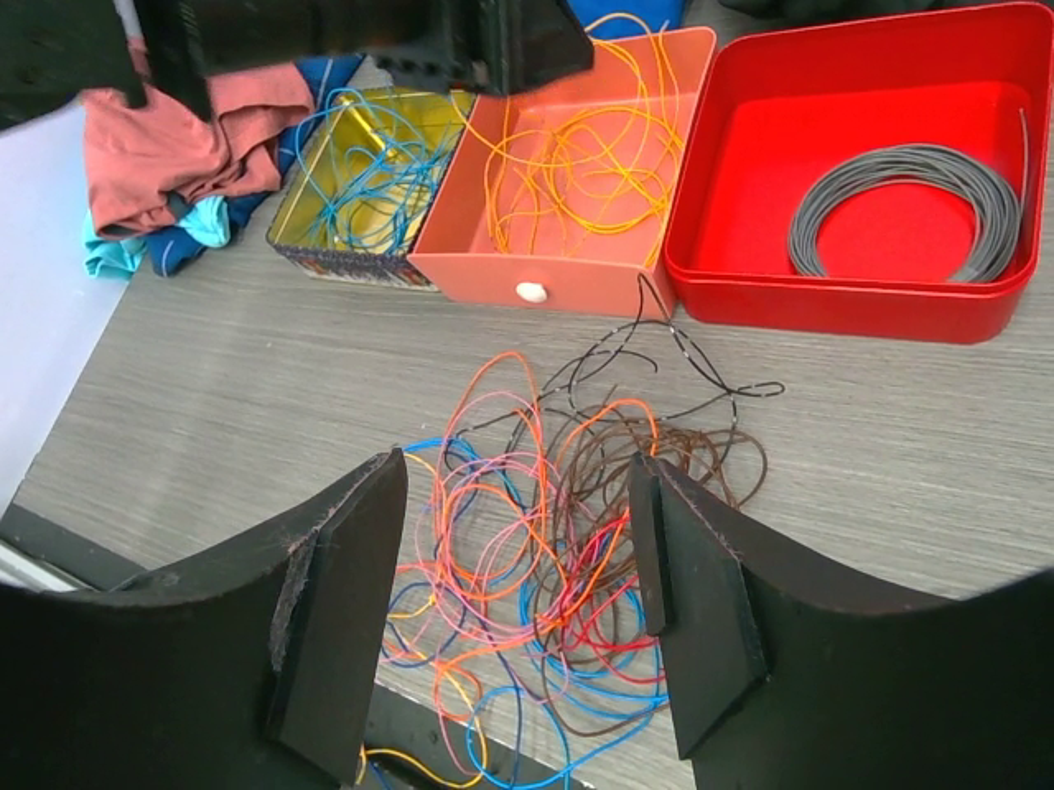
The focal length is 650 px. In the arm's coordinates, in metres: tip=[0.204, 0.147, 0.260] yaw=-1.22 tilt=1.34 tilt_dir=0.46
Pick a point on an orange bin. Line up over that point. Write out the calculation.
Orange bin: pixel (503, 239)
Going straight down, the gripper lands at: (712, 604)
Offset right in the picture ≈ -0.130 m
Offset up in the picture ≈ 0.287 m
Picture right, in the arm's axes = (cos(yaw), sin(yaw)) = (cos(-1.22), sin(-1.22)) = (0.344, -0.939)
Picture up, in the arm's axes = (-sin(yaw), cos(yaw)) = (0.939, 0.344)
Move = offset right × picture right + offset up × picture up = -0.130 × (0.344, -0.939) + 0.287 × (0.939, 0.344) = (0.225, 0.221) m
New position = tip + move = (0.204, 0.147) + (0.225, 0.221) = (0.429, 0.368) m
Distance to move = √(0.225² + 0.221²) = 0.315 m
Already lined up (within 0.02 m)? 0.315 ≥ 0.02, so no
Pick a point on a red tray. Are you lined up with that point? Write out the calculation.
Red tray: pixel (949, 78)
Going straight down, the gripper lands at: (712, 604)
Offset right in the picture ≈ 0.187 m
Offset up in the picture ≈ 0.308 m
Picture right, in the arm's axes = (cos(yaw), sin(yaw)) = (cos(-1.22), sin(-1.22)) = (0.344, -0.939)
Picture up, in the arm's axes = (-sin(yaw), cos(yaw)) = (0.939, 0.344)
Move = offset right × picture right + offset up × picture up = 0.187 × (0.344, -0.939) + 0.308 × (0.939, 0.344) = (0.354, -0.070) m
New position = tip + move = (0.204, 0.147) + (0.354, -0.070) = (0.558, 0.077) m
Distance to move = √(0.354² + (-0.070)²) = 0.361 m
Lined up (within 0.02 m)? 0.361 ≥ 0.02, so no
